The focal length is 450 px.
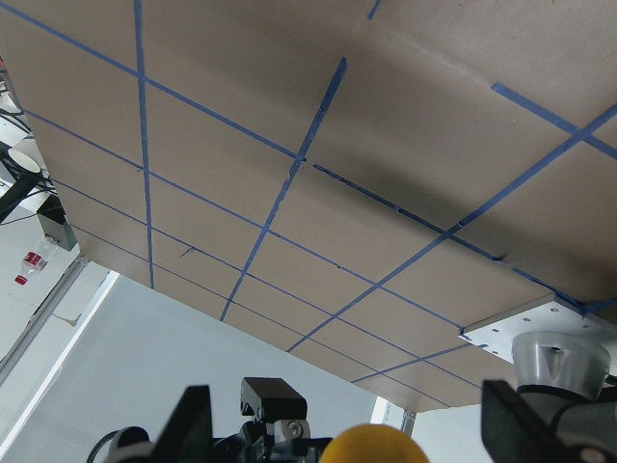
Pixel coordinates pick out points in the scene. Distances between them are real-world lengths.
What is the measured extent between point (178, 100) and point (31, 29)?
0.22 metres

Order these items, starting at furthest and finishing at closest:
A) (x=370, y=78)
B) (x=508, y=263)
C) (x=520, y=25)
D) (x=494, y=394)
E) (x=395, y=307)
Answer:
(x=395, y=307) → (x=508, y=263) → (x=370, y=78) → (x=520, y=25) → (x=494, y=394)

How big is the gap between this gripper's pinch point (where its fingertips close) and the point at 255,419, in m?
0.16

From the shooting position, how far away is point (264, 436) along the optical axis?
28.8cm

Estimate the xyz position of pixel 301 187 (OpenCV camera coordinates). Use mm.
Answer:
(-14, -67, 687)

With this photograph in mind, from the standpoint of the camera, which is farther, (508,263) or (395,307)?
(395,307)

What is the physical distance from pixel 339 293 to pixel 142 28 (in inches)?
24.45

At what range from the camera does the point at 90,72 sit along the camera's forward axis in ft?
2.10

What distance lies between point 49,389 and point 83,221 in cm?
138.9

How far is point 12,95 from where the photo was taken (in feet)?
2.64

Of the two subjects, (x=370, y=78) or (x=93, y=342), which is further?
(x=93, y=342)

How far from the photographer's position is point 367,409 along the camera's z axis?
188.5cm

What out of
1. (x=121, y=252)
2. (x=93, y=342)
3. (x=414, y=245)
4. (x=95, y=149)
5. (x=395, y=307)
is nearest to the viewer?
(x=414, y=245)

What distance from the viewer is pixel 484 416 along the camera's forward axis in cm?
14.4

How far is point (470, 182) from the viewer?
550 millimetres

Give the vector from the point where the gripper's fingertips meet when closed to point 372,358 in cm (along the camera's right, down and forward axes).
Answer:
(15.7, 28.8, 106.2)

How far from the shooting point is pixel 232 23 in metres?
0.48

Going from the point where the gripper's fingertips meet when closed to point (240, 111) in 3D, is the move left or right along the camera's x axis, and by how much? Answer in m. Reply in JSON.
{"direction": "left", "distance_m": 0.104}

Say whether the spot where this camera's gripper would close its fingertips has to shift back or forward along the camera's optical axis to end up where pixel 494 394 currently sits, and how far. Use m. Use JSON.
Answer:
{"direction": "back", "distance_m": 0.025}

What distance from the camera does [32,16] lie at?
1.926 ft

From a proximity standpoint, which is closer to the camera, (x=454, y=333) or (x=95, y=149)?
(x=95, y=149)

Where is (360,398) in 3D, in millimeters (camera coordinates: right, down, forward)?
(210, 708, 1899)

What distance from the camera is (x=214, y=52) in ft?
1.73

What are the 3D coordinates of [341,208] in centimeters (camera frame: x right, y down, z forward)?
(4.8, -3.5, 69.4)

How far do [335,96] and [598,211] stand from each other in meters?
0.33

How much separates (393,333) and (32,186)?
3.186 feet

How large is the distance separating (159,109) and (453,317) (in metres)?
0.64
